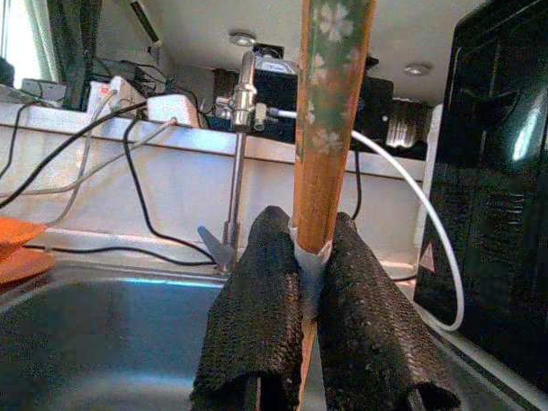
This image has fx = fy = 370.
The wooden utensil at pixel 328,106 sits 0.058 meters from the camera.
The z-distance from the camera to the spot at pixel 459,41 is 0.516 meters.
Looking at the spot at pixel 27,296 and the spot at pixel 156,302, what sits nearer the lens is the spot at pixel 27,296.
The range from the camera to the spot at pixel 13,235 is 0.491 meters.
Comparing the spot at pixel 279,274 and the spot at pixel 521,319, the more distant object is the spot at pixel 521,319.
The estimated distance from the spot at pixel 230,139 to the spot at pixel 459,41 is 0.377 meters.
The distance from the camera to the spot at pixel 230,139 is 0.600 meters.
